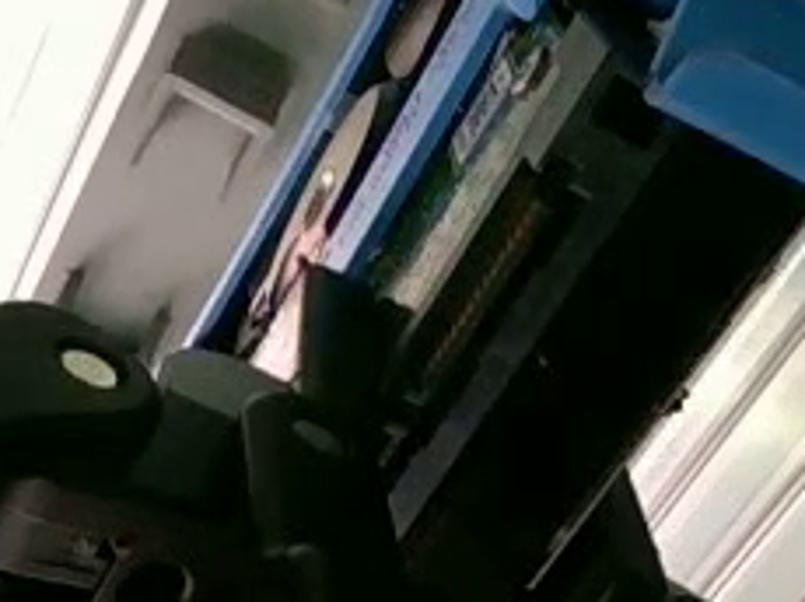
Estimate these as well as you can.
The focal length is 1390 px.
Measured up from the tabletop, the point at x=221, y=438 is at 14.3 in.
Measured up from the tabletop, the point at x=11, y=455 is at 15.0 in.
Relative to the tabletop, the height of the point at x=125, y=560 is 14.8 in.
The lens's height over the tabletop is 18.4 in.
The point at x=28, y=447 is 14.9 in above the tabletop.
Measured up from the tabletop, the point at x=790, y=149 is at 13.9 in.
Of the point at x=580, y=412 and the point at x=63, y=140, the point at x=63, y=140 is lower.
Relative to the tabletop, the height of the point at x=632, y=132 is 13.5 in.
